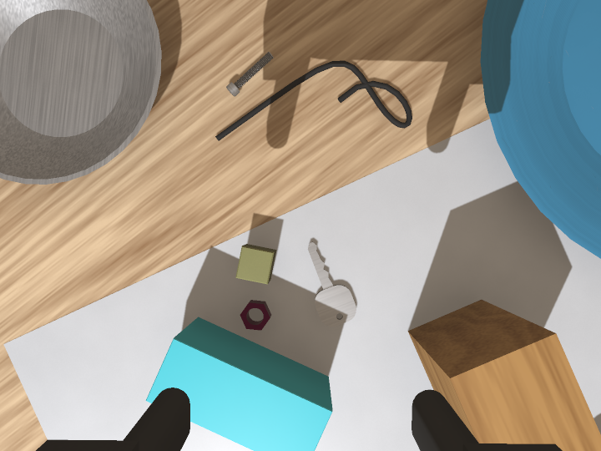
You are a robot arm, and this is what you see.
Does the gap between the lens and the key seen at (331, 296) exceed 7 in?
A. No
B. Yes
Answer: B
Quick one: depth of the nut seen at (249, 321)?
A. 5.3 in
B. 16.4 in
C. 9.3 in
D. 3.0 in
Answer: C
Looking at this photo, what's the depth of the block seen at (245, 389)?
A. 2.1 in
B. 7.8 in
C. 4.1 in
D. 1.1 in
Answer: B
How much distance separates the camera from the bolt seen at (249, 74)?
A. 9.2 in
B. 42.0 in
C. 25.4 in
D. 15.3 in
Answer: A
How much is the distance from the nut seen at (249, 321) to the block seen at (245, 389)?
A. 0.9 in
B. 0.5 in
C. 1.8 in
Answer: C
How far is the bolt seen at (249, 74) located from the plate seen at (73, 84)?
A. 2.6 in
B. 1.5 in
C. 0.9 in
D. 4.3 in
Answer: D
